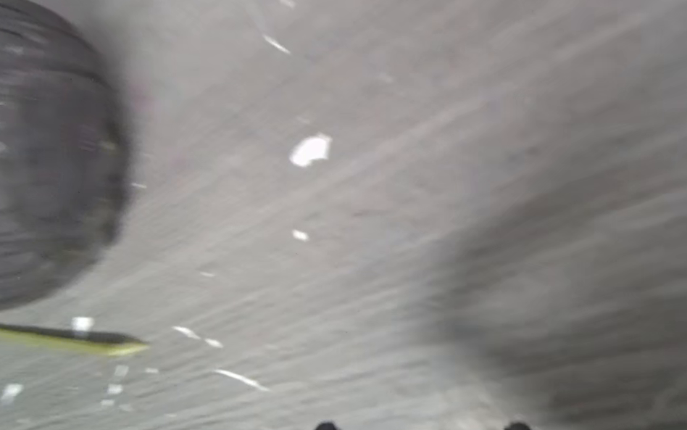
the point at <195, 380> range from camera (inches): 7.0
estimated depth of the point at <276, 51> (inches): 5.5
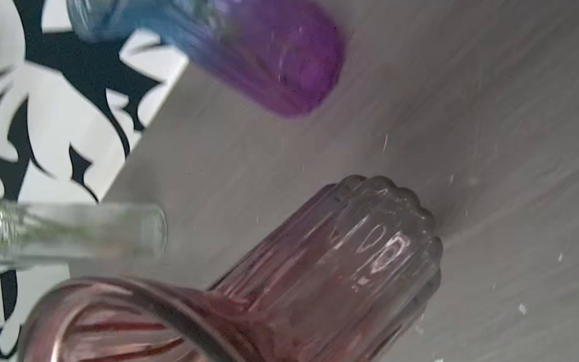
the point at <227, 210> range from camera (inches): 20.4
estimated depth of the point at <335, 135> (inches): 16.0
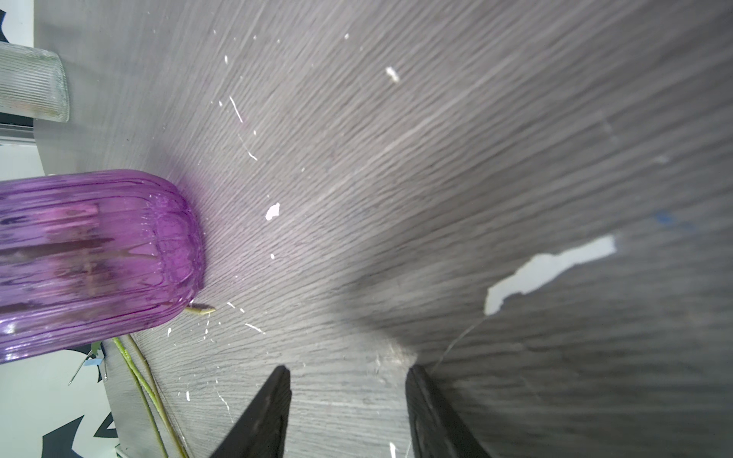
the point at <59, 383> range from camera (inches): 22.0
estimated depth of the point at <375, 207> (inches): 3.8
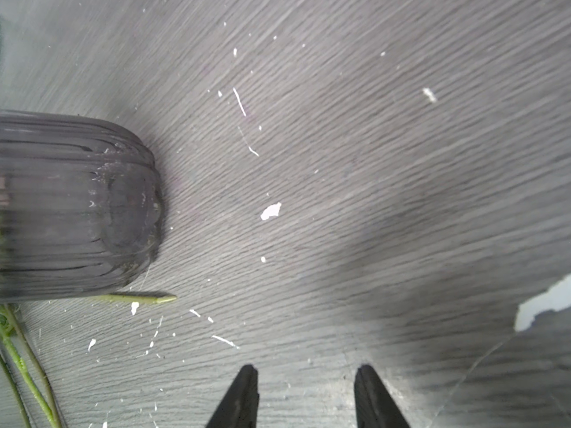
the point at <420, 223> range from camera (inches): 4.0
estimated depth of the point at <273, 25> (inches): 5.5
